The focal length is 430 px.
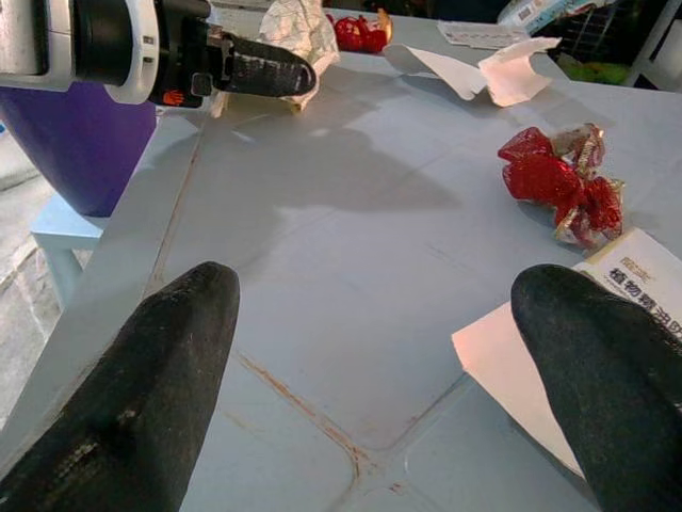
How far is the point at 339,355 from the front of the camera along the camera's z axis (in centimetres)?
17.7

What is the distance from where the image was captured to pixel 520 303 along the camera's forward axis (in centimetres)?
10.1

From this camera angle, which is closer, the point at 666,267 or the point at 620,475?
the point at 620,475

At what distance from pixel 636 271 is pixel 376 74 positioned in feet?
0.89

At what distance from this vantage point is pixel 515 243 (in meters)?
0.24

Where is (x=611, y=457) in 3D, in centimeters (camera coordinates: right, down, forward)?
(4.4, 3.3, 6.9)

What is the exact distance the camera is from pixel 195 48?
23.2 centimetres

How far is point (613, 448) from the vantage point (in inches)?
2.69

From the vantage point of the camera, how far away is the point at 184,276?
0.09 m

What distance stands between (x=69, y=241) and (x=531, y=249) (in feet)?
2.79

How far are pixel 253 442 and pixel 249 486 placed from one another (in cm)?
1.4

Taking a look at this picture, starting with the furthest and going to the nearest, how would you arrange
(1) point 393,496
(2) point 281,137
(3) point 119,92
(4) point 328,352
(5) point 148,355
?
(2) point 281,137
(3) point 119,92
(4) point 328,352
(1) point 393,496
(5) point 148,355

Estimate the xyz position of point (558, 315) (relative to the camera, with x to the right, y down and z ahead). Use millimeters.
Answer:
(43, 13, 84)

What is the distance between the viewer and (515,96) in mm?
379

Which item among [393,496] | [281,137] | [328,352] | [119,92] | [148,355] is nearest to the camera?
[148,355]

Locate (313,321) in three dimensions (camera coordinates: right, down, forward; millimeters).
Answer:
(-11, 31, 189)

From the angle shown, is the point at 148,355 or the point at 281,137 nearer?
the point at 148,355

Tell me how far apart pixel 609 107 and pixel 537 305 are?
40.9 centimetres

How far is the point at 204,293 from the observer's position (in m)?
0.08

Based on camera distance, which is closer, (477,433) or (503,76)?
(477,433)

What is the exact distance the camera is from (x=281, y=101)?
12.93 inches

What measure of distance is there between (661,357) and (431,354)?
0.12 metres

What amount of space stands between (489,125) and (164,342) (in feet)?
1.11
